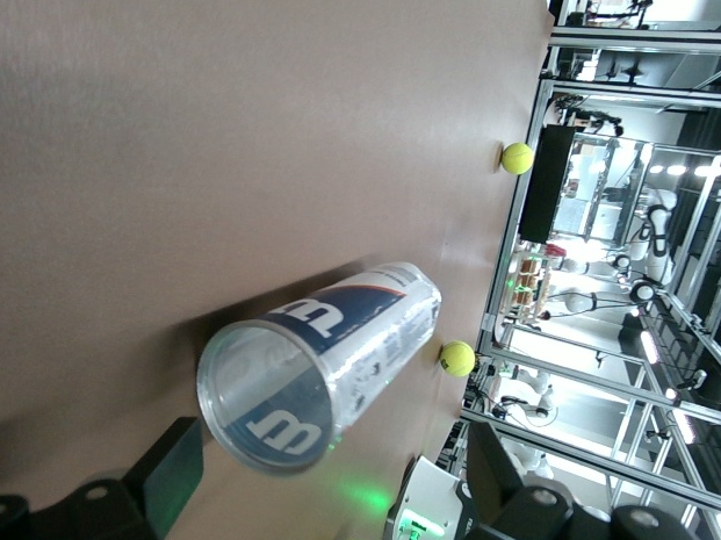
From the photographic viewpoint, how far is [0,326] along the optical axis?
0.13 m

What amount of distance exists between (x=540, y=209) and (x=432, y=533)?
1502 millimetres

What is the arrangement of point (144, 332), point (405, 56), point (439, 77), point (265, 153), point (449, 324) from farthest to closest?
1. point (449, 324)
2. point (439, 77)
3. point (405, 56)
4. point (265, 153)
5. point (144, 332)

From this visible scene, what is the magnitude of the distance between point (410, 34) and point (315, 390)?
0.29m

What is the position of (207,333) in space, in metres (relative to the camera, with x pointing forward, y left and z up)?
(0.218, 0.074, -0.031)

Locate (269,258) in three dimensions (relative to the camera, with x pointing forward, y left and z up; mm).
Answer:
(253, 51, 6)

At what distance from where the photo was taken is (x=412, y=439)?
0.81 m

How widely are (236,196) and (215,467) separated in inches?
5.99

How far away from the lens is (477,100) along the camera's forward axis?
0.64m

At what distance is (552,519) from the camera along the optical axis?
0.320 ft

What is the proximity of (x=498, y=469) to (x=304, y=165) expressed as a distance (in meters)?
0.20

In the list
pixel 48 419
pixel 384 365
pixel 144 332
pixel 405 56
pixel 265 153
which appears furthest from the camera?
pixel 405 56

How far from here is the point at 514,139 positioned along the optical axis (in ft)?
3.79

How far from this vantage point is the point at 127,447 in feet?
0.61

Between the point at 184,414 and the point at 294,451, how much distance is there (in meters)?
0.06

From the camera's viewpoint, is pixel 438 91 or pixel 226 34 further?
pixel 438 91

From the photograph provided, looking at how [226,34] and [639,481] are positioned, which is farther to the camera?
[639,481]

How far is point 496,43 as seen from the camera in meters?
0.67

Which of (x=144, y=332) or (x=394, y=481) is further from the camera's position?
(x=394, y=481)

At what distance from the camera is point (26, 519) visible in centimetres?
10.1

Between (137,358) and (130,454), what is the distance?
44 mm

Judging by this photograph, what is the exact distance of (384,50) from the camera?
32.6 centimetres

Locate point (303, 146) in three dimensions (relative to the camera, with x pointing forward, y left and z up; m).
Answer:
(0.258, 0.033, 0.070)
